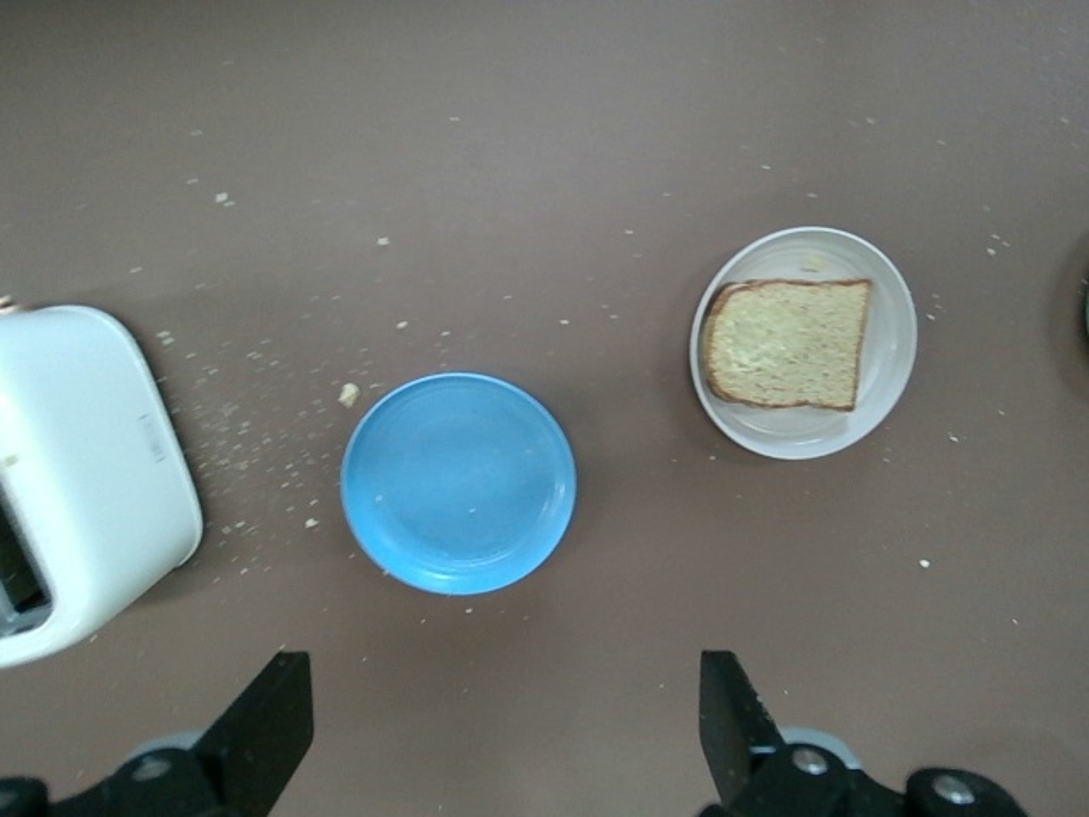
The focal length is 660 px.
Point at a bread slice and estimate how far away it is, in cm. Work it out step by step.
Pixel: (780, 339)
Edge pixels: (703, 338), (861, 345)
Apparent size = sqrt((861 - 703)^2 + (345 - 338)^2) = 158 px
True size: about 13.7 cm
Depth = focal length * true size / apparent size = 660 * 13.7 / 158 = 57.2 cm
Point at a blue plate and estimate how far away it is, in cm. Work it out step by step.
Pixel: (460, 463)
Edge pixels: (342, 483), (574, 483)
Apparent size = 574 - 342 = 232 px
True size: about 19.8 cm
Depth = focal length * true size / apparent size = 660 * 19.8 / 232 = 56.3 cm
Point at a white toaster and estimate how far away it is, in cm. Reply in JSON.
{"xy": [99, 509], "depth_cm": 43.9}
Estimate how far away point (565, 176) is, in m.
0.540
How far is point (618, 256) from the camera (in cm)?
55.6
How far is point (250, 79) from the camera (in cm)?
51.0
